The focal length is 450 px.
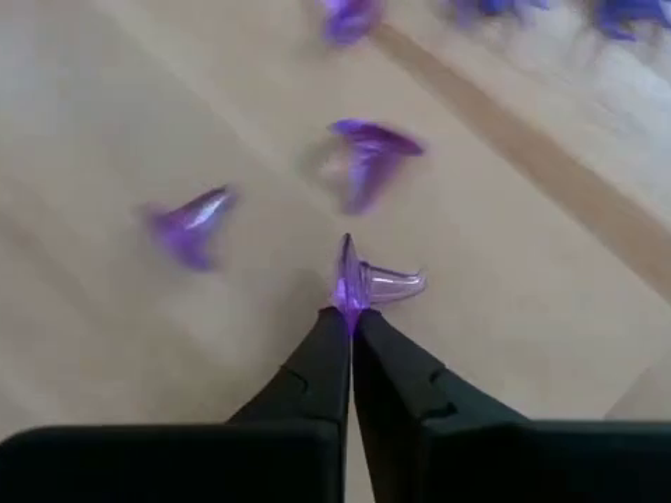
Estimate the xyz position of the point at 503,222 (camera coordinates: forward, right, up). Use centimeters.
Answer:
(11.8, 4.3, 0.7)

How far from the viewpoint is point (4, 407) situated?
4.41 inches

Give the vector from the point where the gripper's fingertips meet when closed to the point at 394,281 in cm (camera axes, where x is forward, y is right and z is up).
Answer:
(0.7, 1.0, 1.1)

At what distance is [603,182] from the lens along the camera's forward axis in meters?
0.12

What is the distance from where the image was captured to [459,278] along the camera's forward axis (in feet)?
0.38

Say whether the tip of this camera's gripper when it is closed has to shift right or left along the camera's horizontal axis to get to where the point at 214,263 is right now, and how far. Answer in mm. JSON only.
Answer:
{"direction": "left", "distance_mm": 36}

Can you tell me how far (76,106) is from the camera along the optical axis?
0.396 ft

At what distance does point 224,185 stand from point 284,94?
2.9 centimetres

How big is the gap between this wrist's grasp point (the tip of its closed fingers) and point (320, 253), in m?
0.02

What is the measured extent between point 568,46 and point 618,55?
13mm

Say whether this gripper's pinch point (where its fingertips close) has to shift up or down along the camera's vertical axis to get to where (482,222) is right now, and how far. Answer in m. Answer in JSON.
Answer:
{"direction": "up", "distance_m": 0.026}

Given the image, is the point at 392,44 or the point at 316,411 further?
the point at 392,44

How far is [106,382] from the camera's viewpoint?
0.371 ft

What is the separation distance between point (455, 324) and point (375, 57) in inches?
2.90

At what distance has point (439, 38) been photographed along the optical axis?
0.12 metres

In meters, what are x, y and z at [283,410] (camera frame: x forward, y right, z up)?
(0.060, -0.007, -0.021)

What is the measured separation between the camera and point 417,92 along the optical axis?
12.2cm

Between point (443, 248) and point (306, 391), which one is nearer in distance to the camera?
point (306, 391)

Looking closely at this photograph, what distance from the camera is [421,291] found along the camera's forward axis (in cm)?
11.6

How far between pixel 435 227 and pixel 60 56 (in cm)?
11.4

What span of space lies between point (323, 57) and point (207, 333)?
0.261ft

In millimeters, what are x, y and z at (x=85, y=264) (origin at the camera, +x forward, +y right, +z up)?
(116, -66, -4)

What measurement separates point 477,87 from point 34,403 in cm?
14.2

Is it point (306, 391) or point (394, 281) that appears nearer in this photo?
point (306, 391)

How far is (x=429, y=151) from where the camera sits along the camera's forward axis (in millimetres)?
120
